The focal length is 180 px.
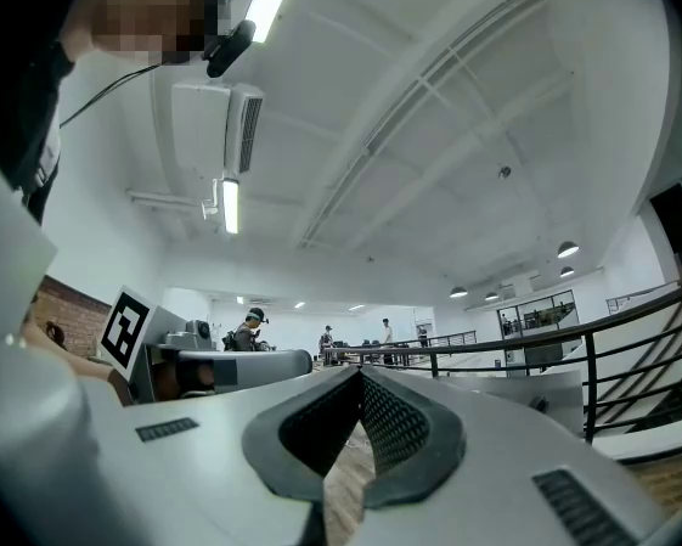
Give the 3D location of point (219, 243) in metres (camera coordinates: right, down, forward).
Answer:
(-2.694, -0.652, 3.751)

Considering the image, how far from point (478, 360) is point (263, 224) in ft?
32.074

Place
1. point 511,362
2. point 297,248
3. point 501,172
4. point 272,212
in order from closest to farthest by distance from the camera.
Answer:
point 501,172
point 272,212
point 297,248
point 511,362

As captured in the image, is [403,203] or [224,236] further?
[224,236]

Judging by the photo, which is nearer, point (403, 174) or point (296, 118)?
point (296, 118)

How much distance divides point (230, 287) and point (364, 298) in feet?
10.502

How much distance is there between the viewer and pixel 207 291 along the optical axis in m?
3.417

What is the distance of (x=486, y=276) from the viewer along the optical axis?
210.84 inches

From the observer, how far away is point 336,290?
4600 mm

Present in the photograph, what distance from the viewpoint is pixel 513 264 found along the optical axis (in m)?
4.906

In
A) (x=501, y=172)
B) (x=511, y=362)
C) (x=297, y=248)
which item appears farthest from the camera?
(x=511, y=362)

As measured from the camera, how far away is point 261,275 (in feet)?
13.042

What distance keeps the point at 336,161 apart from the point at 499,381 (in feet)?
9.765

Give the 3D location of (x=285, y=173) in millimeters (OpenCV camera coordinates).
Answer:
(-882, -1535, 2650)

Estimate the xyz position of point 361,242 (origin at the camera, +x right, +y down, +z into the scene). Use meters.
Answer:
(0.520, -0.780, 4.658)

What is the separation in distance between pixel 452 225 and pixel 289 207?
375.1cm

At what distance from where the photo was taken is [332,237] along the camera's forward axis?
459.0cm

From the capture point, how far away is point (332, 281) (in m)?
4.632

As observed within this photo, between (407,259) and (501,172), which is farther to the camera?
(407,259)

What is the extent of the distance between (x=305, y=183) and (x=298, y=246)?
5.936 ft

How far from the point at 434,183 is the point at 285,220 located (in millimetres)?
2929

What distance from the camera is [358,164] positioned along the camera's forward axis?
2.355 meters

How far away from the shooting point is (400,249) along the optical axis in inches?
200.55
